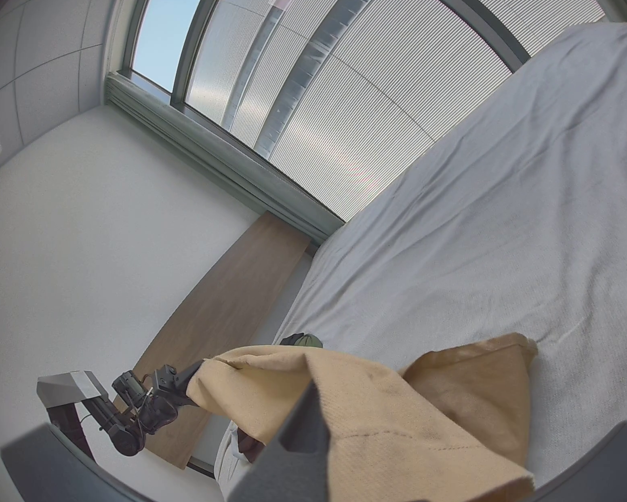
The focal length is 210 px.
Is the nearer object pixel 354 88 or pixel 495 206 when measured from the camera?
pixel 495 206

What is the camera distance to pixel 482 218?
0.978 ft

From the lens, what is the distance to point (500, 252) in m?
0.228

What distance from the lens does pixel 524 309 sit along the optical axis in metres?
0.155

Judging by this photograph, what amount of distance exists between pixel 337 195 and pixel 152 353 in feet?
4.435

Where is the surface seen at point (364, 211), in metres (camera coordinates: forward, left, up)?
(1.124, -0.278, 0.223)

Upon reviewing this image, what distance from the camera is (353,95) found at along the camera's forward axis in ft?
3.146

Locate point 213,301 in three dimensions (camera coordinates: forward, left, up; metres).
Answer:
(1.004, 0.515, -0.251)

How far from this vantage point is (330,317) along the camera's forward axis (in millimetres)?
607

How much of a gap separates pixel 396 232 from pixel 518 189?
34.8cm

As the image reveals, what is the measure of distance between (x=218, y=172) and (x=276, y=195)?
1.542 feet

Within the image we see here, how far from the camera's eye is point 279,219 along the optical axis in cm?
150.8

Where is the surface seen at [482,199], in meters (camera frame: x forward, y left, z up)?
(0.324, -0.328, 0.106)

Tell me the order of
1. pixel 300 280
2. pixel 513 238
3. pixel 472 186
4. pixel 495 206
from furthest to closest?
pixel 300 280 > pixel 472 186 > pixel 495 206 > pixel 513 238

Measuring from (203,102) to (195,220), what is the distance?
2.953 feet

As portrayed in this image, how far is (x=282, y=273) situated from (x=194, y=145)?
3.585 ft

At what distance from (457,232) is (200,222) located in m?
1.373

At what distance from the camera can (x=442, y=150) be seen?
67.1cm

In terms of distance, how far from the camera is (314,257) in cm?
142.6

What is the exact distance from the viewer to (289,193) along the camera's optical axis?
52.57 inches

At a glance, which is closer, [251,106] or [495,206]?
[495,206]

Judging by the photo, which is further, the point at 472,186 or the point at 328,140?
the point at 328,140

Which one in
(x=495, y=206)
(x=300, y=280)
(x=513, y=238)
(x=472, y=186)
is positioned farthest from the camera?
(x=300, y=280)
